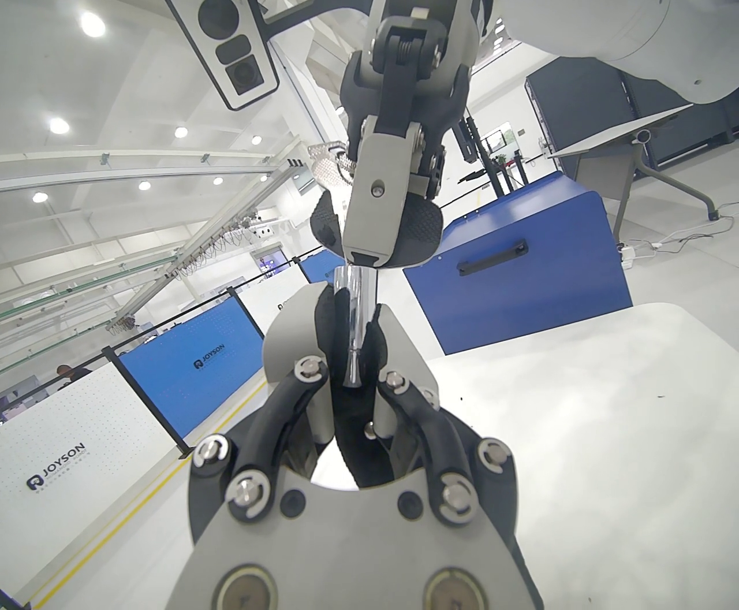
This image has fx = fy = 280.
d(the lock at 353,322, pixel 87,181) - 515.4 centimeters
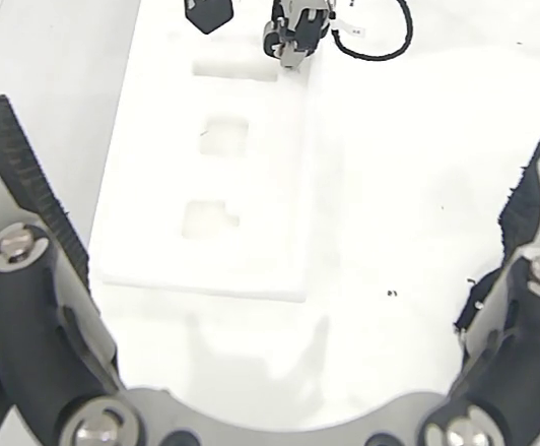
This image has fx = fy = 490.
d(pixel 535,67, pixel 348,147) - 25.9 centimeters
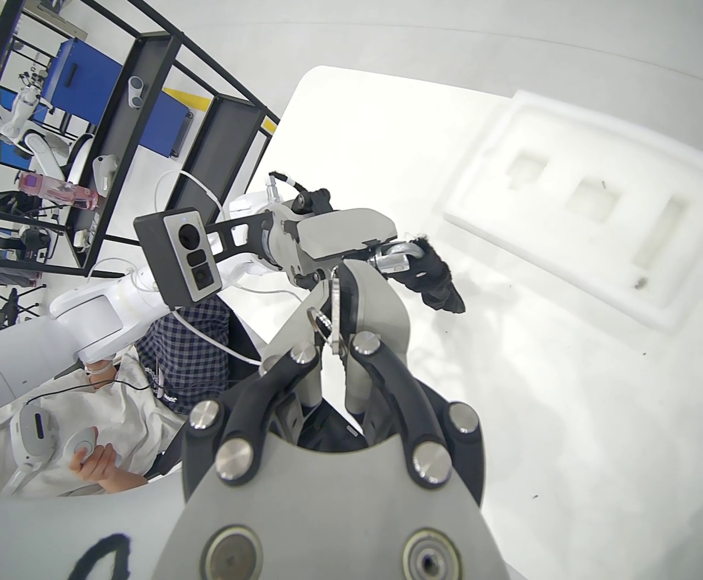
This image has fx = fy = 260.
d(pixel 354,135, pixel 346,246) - 45.2 centimeters
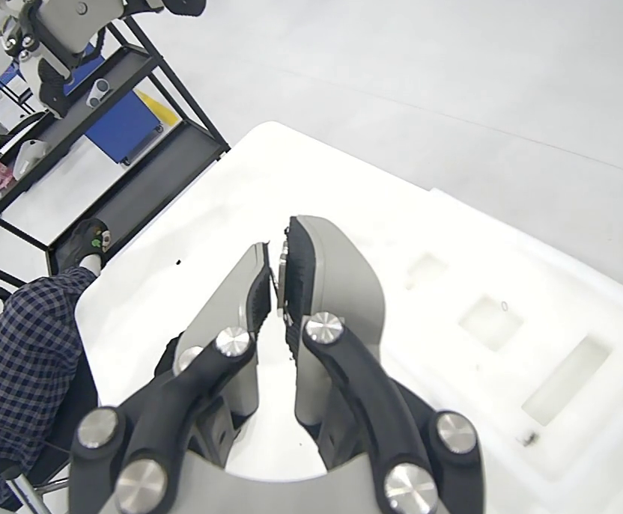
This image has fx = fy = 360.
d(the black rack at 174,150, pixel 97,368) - 94.9 centimeters
